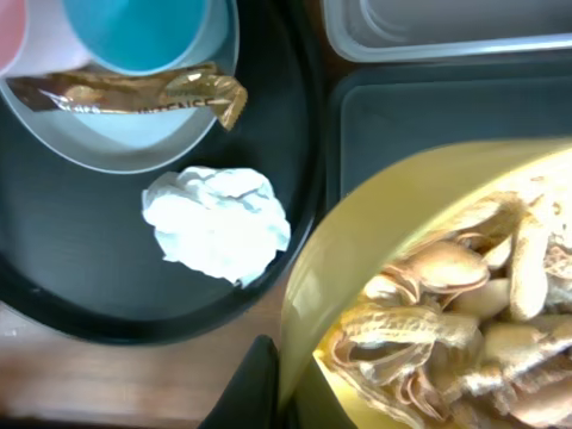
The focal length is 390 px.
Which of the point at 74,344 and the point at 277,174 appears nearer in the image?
the point at 277,174

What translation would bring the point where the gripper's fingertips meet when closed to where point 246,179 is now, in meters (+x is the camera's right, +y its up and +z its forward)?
(-0.026, 0.059, 0.178)

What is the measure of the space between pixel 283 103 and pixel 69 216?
0.207m

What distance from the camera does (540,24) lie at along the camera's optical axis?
0.241 meters

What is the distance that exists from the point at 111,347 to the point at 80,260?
0.304ft

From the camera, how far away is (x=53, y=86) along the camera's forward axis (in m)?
0.263

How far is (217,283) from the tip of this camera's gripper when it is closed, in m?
0.239

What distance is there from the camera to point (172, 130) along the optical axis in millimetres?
289

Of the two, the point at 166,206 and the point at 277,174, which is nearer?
the point at 166,206

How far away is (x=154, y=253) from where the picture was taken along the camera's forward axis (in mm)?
326

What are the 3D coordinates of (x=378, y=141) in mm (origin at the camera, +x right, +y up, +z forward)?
(66, 52, 277)

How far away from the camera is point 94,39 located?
0.192m

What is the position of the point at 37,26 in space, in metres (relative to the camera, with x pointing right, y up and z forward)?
(-0.133, 0.101, 0.202)

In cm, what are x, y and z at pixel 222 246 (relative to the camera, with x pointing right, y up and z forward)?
(-4.5, -2.2, 27.5)

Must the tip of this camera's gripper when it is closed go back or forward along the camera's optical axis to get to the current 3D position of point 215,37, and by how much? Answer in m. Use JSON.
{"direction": "forward", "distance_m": 0.132}

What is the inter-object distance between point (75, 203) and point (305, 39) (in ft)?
0.749

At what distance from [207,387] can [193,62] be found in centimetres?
29.0

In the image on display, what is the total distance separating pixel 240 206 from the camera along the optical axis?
0.883 feet

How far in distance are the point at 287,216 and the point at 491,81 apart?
16.7 centimetres

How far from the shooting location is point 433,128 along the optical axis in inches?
10.60

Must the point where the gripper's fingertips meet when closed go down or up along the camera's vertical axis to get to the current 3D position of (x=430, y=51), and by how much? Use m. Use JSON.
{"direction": "up", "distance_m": 0.104}

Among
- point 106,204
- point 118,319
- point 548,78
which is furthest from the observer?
point 118,319

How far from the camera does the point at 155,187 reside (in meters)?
0.278

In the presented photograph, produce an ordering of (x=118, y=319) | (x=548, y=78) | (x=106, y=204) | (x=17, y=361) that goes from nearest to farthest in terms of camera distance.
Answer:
(x=548, y=78) < (x=106, y=204) < (x=118, y=319) < (x=17, y=361)

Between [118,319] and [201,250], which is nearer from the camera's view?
[201,250]

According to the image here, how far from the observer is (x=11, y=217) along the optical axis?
0.334 meters

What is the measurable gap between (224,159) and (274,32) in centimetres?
9.6
